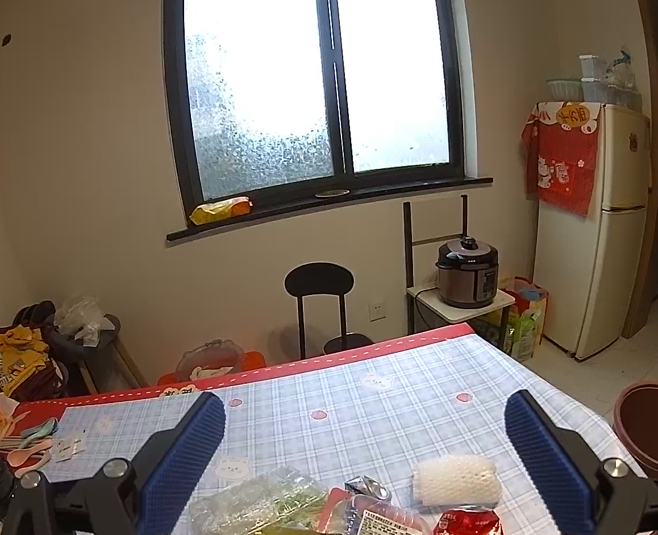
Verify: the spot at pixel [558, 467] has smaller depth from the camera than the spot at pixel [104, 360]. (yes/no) yes
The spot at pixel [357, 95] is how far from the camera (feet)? Approximately 4.9 ft.
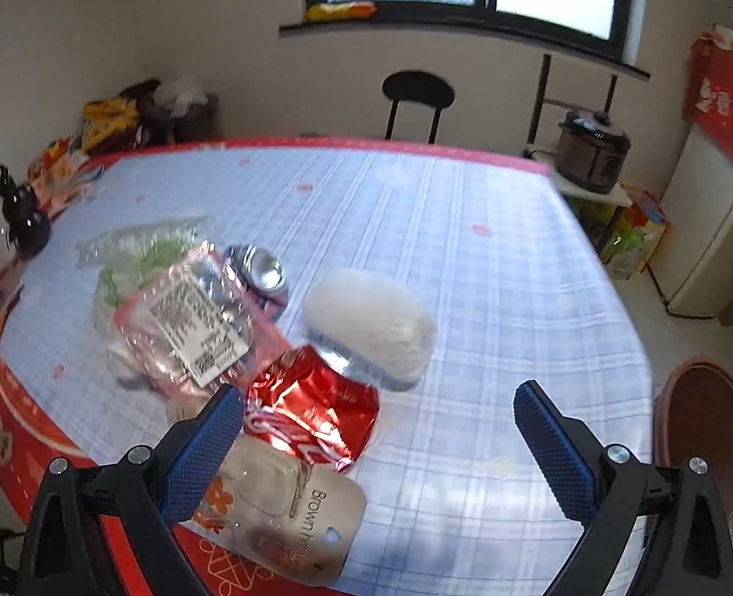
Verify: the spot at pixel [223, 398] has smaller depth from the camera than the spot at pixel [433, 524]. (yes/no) yes
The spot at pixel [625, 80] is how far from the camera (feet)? Approximately 2.9 ft.
